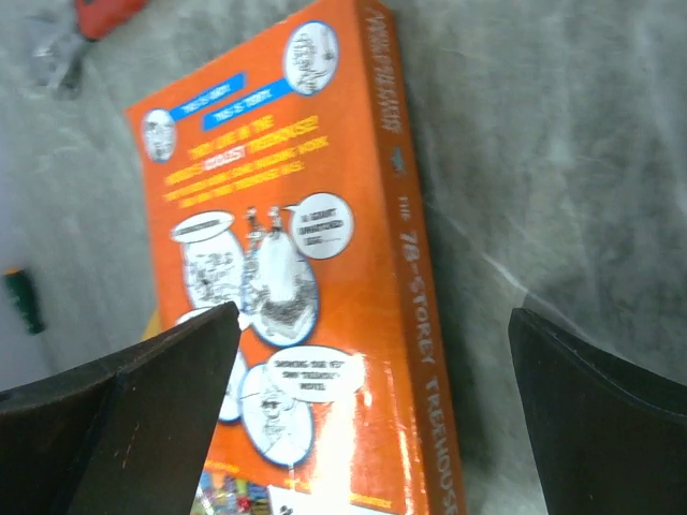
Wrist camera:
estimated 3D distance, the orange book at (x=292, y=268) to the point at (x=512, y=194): 77 mm
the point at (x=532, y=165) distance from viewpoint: 134 mm
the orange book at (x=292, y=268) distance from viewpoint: 164 mm
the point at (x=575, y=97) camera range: 120 mm
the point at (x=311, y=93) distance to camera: 152 mm
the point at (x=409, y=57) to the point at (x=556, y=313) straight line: 97 mm
